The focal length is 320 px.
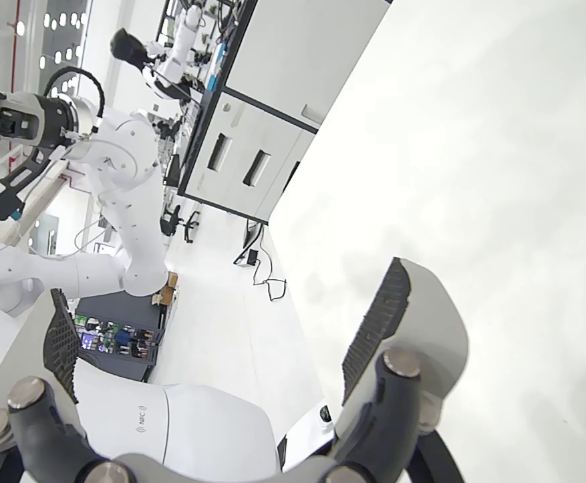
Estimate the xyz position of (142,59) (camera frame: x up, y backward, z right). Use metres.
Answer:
(1.170, -1.980, -0.956)

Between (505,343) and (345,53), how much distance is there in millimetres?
832

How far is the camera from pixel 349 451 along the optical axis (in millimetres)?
65

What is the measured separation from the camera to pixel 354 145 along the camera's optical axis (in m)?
0.619

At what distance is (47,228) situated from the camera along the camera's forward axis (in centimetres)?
548.0

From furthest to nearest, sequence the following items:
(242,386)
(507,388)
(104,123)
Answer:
(242,386), (104,123), (507,388)

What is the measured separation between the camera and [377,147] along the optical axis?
560 millimetres

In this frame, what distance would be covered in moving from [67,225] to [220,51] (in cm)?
624.2

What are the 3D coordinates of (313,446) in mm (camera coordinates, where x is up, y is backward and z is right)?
(-627, -939, 65)

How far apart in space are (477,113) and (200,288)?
11.794 ft

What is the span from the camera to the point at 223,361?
8.101ft

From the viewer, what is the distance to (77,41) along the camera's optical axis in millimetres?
5256

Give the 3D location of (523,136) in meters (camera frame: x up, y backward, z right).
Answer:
(0.105, -0.354, 0.230)

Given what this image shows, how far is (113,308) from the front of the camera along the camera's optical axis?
13.184 ft

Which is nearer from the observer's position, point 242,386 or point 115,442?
point 115,442

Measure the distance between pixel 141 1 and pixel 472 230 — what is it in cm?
685.8

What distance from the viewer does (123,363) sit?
3669 mm

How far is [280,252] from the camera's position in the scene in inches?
28.89

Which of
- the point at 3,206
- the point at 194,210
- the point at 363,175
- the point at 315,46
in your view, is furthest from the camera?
the point at 194,210

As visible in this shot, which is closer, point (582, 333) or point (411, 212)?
point (582, 333)

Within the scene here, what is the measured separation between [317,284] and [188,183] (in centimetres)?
67.6

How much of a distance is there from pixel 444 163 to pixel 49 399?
18.16 inches

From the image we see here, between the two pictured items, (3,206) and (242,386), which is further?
(242,386)
